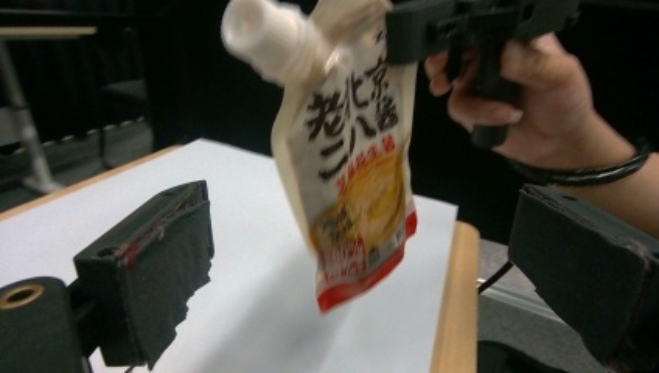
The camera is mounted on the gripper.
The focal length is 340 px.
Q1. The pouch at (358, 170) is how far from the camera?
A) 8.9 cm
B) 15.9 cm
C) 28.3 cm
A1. B

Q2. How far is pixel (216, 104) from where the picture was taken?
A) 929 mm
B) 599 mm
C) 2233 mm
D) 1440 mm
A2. D

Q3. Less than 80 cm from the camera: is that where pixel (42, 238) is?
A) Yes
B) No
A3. A

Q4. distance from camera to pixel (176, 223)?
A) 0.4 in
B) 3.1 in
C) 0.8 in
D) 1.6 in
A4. B

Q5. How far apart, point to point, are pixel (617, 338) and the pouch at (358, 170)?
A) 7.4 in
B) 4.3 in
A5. B

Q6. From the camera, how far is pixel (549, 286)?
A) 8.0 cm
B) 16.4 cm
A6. A

